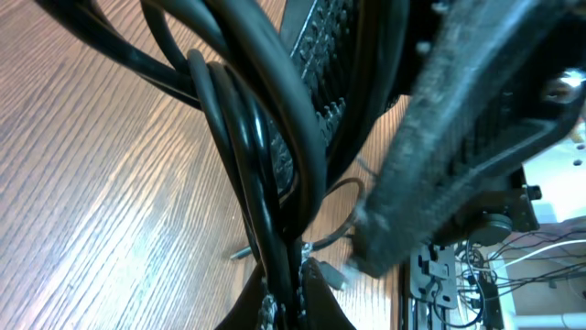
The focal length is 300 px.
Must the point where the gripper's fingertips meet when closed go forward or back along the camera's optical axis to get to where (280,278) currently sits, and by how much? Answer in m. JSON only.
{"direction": "back", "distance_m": 0.019}

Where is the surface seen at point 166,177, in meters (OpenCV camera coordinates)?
(-0.147, 0.014, 0.342)

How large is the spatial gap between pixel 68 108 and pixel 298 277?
0.382 metres

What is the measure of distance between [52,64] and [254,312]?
0.439 m

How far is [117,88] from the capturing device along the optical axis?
0.371 metres

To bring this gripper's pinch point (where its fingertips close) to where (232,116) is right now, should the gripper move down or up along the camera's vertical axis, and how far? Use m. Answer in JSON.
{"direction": "up", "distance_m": 0.045}

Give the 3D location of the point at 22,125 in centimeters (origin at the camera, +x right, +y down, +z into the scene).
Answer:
(-29.2, -4.3, 31.6)

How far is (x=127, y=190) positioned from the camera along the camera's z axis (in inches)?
12.68

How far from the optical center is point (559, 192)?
253 millimetres

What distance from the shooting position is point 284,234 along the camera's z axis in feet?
0.257

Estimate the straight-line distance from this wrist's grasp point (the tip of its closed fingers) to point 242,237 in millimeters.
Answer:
257

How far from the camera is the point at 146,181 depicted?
0.333m

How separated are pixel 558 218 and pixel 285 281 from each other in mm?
297

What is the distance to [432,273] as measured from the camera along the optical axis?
1.209 ft

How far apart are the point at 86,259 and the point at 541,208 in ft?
1.382

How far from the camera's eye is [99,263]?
0.284m

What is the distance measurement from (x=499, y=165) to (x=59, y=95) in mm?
430

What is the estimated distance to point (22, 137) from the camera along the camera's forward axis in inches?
12.22

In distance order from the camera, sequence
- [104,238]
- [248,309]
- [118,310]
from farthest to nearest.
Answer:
[104,238] > [118,310] > [248,309]

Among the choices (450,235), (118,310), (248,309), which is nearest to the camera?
(248,309)

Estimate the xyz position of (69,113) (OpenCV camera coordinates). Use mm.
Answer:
(-258, -60, 338)

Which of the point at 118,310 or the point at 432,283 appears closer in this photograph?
the point at 118,310

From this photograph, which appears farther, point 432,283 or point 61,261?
point 432,283

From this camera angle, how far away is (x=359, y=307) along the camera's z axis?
0.349m

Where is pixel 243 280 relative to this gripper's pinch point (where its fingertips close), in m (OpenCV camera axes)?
(-0.054, 0.090, 0.225)

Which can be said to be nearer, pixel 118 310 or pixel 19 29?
pixel 118 310
